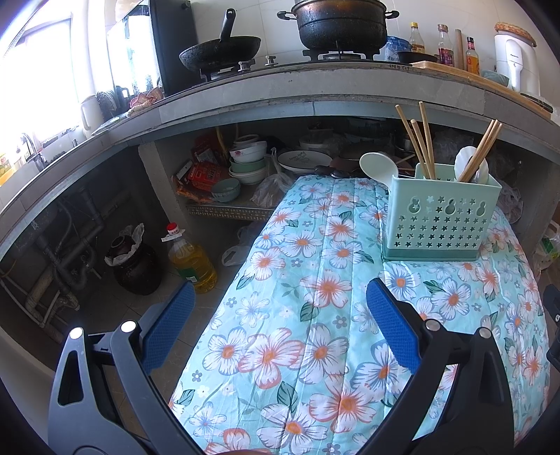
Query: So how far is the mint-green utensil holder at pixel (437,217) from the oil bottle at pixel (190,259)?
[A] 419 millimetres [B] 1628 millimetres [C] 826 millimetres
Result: C
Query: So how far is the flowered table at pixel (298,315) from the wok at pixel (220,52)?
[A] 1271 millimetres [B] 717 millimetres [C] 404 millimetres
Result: B
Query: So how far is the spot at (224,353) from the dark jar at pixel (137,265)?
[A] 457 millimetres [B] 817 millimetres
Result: B
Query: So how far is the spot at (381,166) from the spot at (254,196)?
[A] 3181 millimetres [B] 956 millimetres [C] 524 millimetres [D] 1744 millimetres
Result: C
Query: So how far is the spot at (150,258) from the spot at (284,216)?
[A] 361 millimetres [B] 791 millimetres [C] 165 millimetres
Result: B
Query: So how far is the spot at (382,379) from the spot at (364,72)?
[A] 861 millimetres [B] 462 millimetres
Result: B
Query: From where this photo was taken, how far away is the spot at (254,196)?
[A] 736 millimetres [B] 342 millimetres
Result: A
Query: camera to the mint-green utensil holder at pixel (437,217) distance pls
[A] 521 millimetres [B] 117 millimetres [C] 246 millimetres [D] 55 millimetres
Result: C
